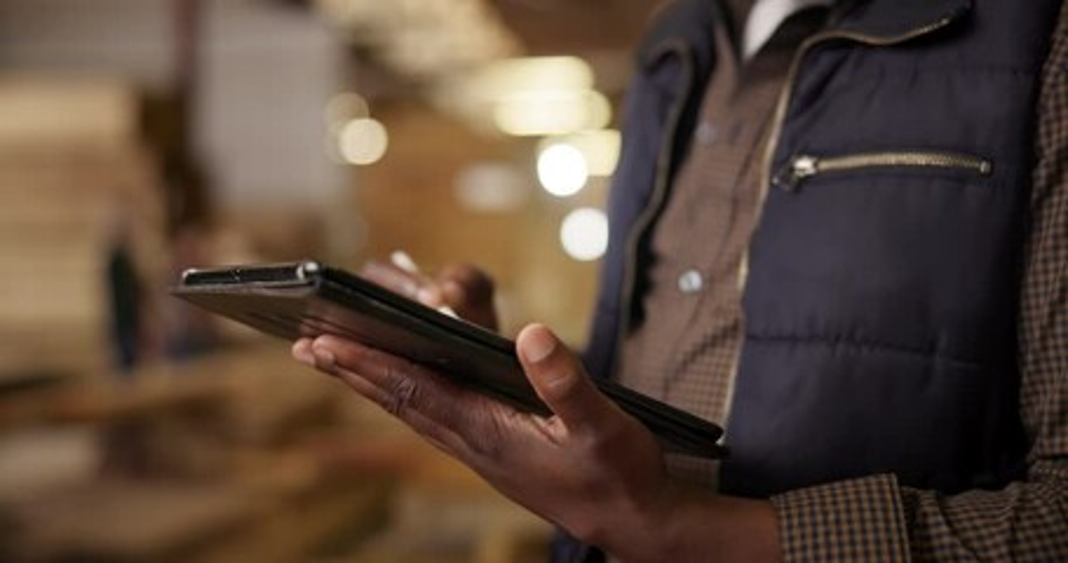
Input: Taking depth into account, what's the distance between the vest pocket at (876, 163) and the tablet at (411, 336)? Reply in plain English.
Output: The actual distance between the vest pocket at (876, 163) and the tablet at (411, 336) is close to 11.6 in.
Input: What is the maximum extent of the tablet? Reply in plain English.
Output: The true length of the tablet, not its pixel size, is 10.2 in.
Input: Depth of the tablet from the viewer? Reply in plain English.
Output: The tablet is at a depth of 33.2 in.
